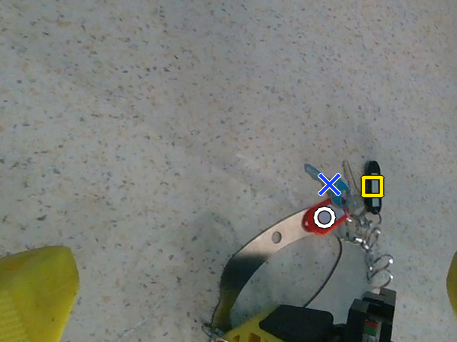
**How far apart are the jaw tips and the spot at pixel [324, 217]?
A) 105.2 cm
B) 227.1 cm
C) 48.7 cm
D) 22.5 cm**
D) 22.5 cm

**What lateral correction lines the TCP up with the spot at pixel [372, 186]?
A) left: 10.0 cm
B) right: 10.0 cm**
B) right: 10.0 cm

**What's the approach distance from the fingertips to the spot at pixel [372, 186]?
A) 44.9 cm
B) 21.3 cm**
B) 21.3 cm

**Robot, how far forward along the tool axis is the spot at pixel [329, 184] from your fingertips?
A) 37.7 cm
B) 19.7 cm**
B) 19.7 cm

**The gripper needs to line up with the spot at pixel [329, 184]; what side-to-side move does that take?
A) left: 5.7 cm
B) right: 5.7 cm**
B) right: 5.7 cm

